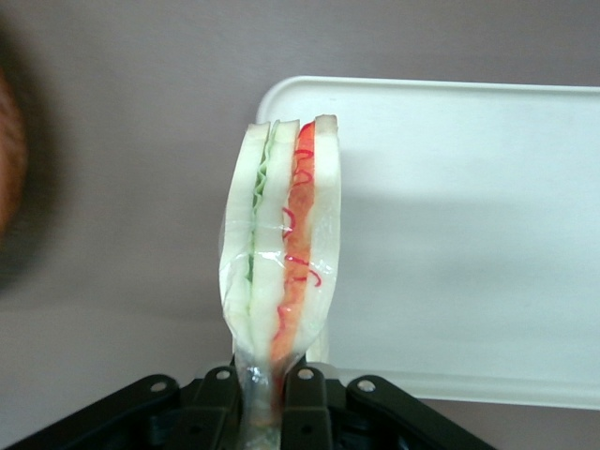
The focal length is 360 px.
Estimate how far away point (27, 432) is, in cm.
37.5
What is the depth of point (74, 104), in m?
0.283
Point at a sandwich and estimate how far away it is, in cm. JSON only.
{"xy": [282, 244], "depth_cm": 13.1}
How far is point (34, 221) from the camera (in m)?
0.311
